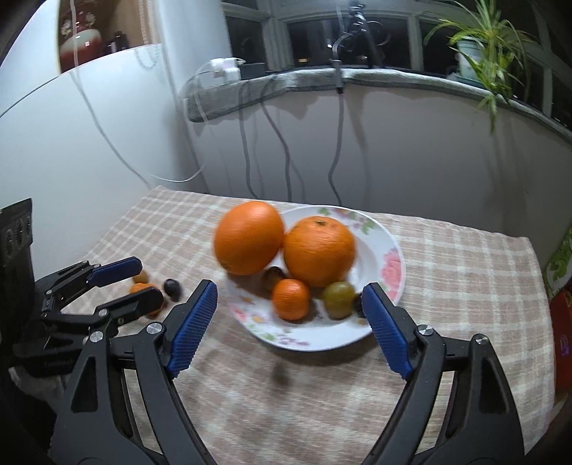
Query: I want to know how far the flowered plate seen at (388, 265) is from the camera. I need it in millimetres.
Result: The range from the camera to the flowered plate seen at (388, 265) is 199mm.
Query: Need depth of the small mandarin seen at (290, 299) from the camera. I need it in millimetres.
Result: The estimated depth of the small mandarin seen at (290, 299) from the camera is 178mm.
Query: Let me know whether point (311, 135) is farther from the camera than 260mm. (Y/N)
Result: Y
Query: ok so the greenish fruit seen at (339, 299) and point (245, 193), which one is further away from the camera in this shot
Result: Out of the greenish fruit seen at (339, 299) and point (245, 193), the one further from the camera is point (245, 193).
